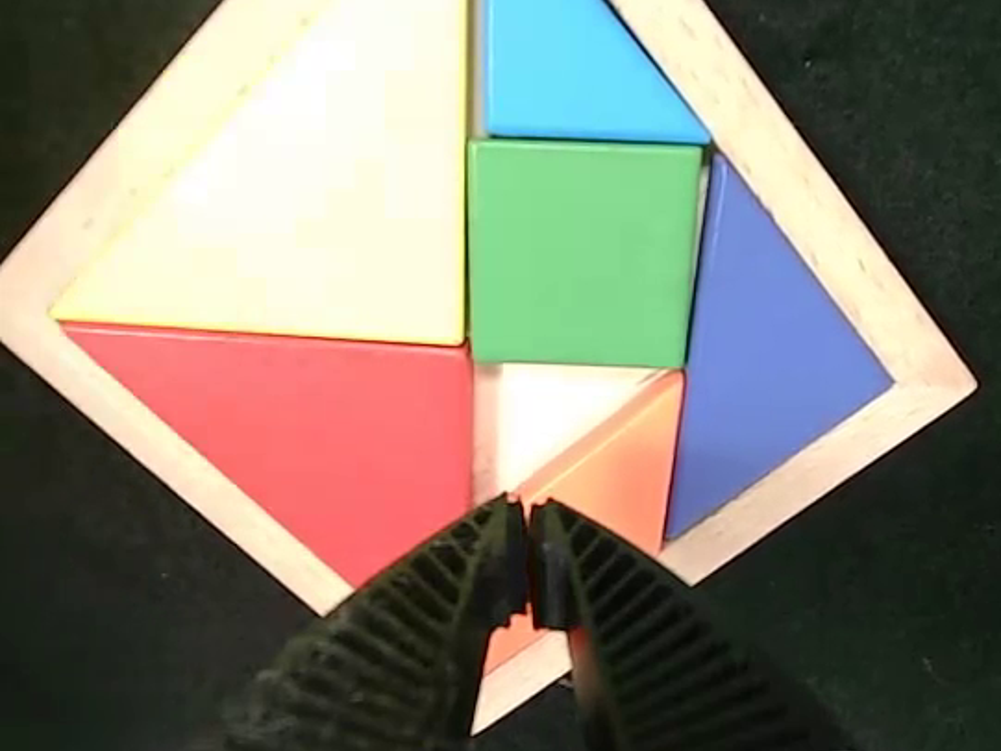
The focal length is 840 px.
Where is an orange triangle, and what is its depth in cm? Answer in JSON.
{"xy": [615, 472], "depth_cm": 14.7}
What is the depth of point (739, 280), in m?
0.13
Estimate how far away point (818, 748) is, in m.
0.08
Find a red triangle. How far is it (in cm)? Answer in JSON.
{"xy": [343, 435], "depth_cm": 14.9}
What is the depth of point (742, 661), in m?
0.10
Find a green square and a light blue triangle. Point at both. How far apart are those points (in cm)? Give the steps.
Green square: at (581, 230), depth ≈ 13.1 cm
Light blue triangle: at (568, 74), depth ≈ 12.6 cm
Offset in the image plane ≈ 2.2 cm
Depth offset = 13.1 - 12.6 = 0.5 cm
Straight-line distance = √(offset in the image plane² + depth offset²) = √(2.2² + 0.5²) = 2.3 cm
